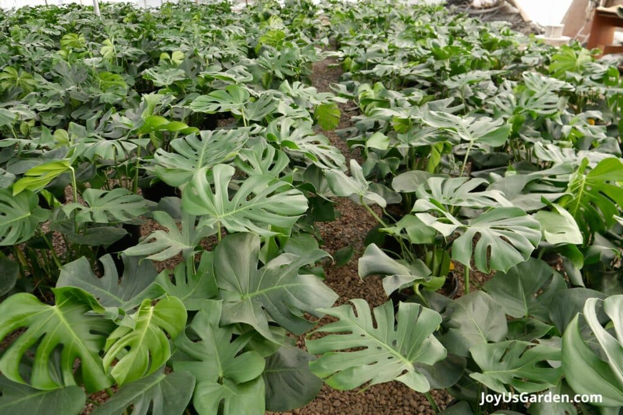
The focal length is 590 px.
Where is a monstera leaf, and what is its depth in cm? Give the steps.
Position in the image: (377, 345)
Opposite edges: (309, 352), (438, 340)
Apparent span = sqrt((438 - 309)^2 + (352 - 340)^2) = 130 px
Physical span: about 30.8 cm
Distance = focal length * physical span / apparent span = 590 * 30.8 / 130 = 139.8 cm
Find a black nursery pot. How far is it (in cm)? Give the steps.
Position in the image: (122, 245)
Opposite edges: (102, 270), (137, 225)
Apparent span = sqrt((137 - 102)^2 + (270 - 225)^2) = 57 px
Physical span: about 23.4 cm
Distance = focal length * physical span / apparent span = 590 * 23.4 / 57 = 242.2 cm
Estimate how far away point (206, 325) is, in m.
1.398
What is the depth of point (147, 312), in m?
1.300
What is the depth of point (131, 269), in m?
1.519
